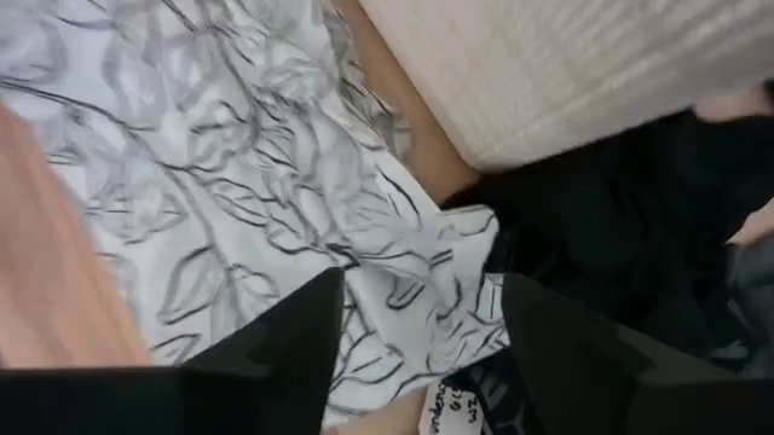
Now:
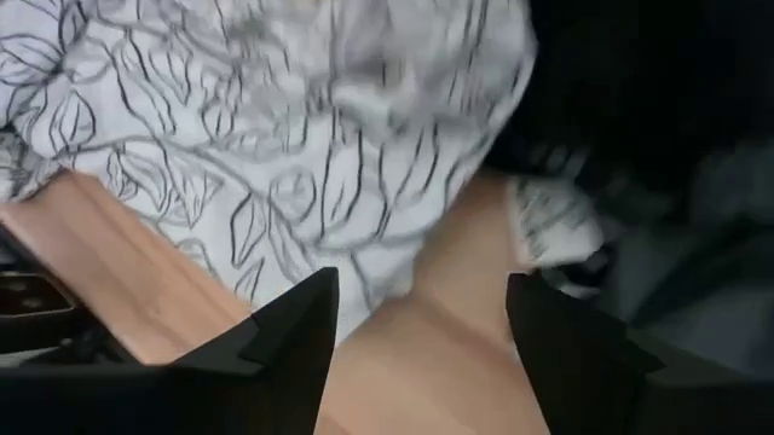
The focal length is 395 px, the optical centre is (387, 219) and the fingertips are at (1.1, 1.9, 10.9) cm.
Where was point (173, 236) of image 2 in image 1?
[99, 237]
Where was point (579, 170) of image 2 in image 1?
[499, 397]
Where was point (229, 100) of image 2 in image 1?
[230, 141]
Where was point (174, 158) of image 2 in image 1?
[138, 158]
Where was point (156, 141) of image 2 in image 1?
[125, 128]
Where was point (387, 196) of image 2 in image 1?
[347, 365]
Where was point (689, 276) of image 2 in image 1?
out of view
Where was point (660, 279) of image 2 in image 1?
out of view
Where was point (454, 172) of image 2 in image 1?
[412, 380]
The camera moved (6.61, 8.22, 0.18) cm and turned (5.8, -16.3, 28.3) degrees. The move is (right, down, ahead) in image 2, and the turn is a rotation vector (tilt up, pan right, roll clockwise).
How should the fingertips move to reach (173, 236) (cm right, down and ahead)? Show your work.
Match in image 1: (99, 237)
Lens distortion: small
With the camera's turn undone = (99, 237) rotated by (-5.8, 16.3, -28.3) degrees = (282, 366)
Parallax in y = 366 - 236 = 130 px
Pixels from centre = 366 - 219 = 147 px
Depth = (focal length * move down - pixels from centre * move ahead) / parallax = (395 * 8.22 - 147 * 0.18) / 130 = (3246.9 - 26.46) / 130 = 3220.44 / 130 = 24.8 cm
Right of the camera ~ -13.6 cm
Down from the camera ~ 1.0 cm
Offset = (right, down, depth) - fingertips = (-13.6, 1.0, 24.8) - (1.1, 1.9, 10.9) = (-14.7, -0.9, 13.9) cm
Between the fingers? no
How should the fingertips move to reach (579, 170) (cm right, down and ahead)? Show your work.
Match in image 1: (499, 397)
Lens distortion: small
With the camera's turn undone = (499, 397) rotated by (-5.8, 16.3, -28.3) degrees = (745, 358)
Parallax in y = 358 - 170 = 188 px
Pixels from centre = 358 - 219 = 139 px
Depth = (focal length * move down - pixels from centre * move ahead) / parallax = (395 * 8.22 - 139 * 0.18) / 188 = (3246.9 - 25.02) / 188 = 3221.88 / 188 = 17.1 cm
Right of the camera = (x - centre x) * depth / focal length = (579 - 387) * 17.1 / 395 = 8.3 cm
Down from the camera = (y - centre y) * depth / focal length = (170 - 219) * 17.1 / 395 = -2.1 cm
Offset = (right, down, depth) - fingertips = (8.3, -2.1, 17.1) - (1.1, 1.9, 10.9) = (7.2, -4.0, 6.2) cm
Between the fingers? no
